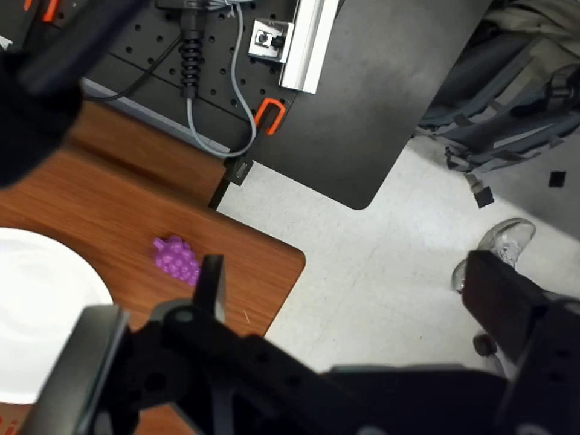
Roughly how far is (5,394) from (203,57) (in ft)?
1.44

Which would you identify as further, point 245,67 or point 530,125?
point 530,125

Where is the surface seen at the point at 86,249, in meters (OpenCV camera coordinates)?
(-0.240, 0.037, 0.512)

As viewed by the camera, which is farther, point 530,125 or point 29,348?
point 530,125

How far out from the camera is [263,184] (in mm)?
1285

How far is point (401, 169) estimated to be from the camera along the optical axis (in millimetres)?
1309

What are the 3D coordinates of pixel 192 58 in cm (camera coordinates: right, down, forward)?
(-10.0, -16.2, 44.8)

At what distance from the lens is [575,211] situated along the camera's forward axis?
141.4 centimetres

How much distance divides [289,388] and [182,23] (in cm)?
42.8

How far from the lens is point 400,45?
514 mm

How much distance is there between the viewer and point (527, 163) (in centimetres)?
133.8

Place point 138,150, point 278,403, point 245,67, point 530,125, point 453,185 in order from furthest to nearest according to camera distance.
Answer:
1. point 453,185
2. point 530,125
3. point 138,150
4. point 245,67
5. point 278,403

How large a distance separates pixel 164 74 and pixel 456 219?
1116mm

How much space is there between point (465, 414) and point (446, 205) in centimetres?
135.3

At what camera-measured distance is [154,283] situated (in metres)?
0.54

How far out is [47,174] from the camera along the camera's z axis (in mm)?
476

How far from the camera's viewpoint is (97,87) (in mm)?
522

